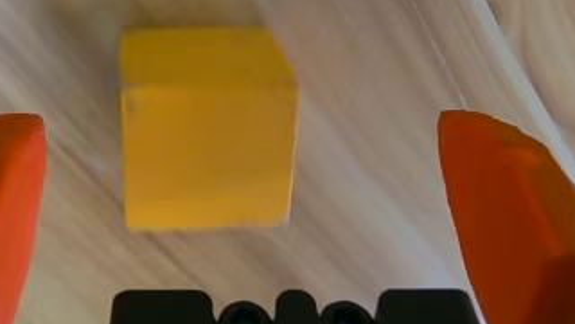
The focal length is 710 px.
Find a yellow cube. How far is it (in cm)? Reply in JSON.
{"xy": [207, 126], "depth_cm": 15.8}
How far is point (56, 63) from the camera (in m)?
0.190
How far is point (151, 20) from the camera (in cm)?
18.8
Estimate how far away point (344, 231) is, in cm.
22.8
